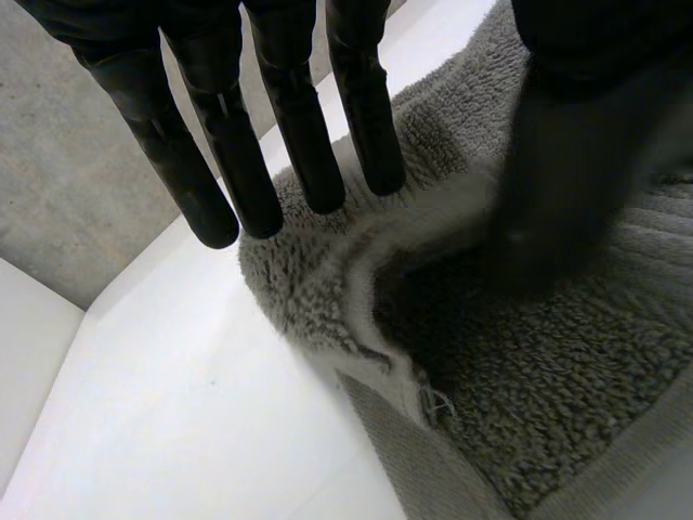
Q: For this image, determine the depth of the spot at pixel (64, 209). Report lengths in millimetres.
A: 553 millimetres.
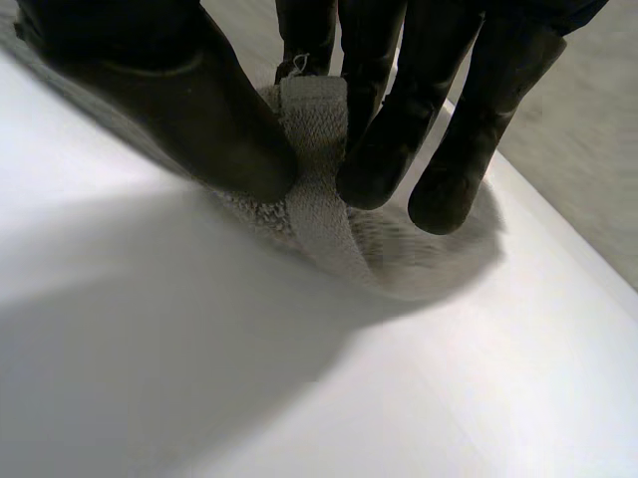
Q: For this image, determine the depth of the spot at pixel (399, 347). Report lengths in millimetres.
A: 213 millimetres.
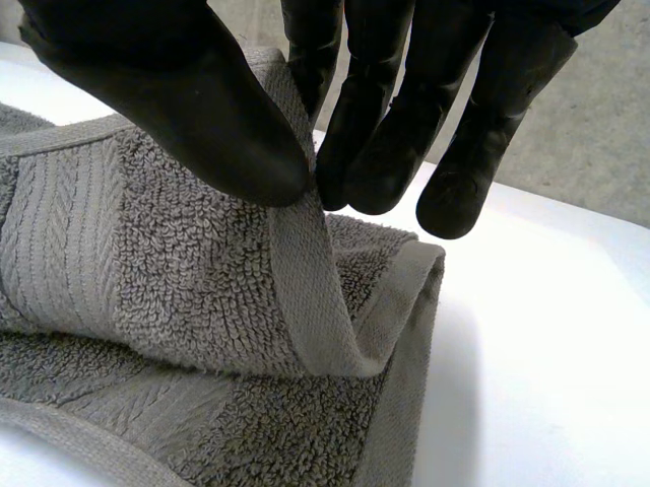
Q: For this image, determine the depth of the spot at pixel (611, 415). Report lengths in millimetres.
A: 228 millimetres.
